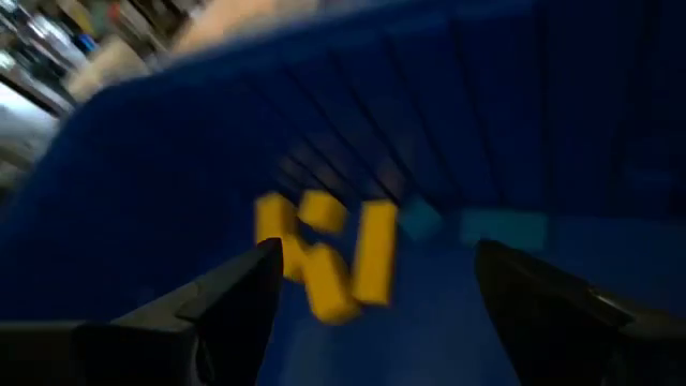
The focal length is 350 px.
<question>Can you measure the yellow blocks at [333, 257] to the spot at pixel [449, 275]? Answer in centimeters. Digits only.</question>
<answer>10.4</answer>
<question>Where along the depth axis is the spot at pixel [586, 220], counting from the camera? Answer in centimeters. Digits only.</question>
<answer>24.3</answer>
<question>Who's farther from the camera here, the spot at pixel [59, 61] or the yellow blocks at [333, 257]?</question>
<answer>spot at pixel [59, 61]</answer>
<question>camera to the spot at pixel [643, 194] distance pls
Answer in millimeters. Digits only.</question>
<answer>205</answer>
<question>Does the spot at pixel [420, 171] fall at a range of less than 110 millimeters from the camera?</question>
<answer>nope</answer>
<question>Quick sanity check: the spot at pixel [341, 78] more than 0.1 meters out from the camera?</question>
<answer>yep</answer>
